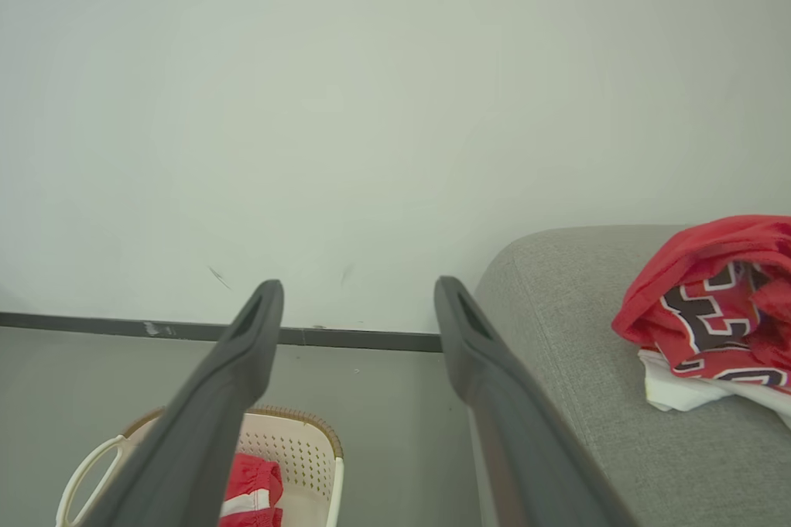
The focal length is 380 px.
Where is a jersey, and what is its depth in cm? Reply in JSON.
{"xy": [732, 301], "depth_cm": 21.6}
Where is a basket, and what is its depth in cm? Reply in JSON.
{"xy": [307, 422], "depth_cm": 47.6}
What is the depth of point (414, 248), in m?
0.62
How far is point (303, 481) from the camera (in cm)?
53.3
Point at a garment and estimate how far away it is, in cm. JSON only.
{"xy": [249, 494], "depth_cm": 45.3}
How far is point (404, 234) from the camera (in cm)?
61.3
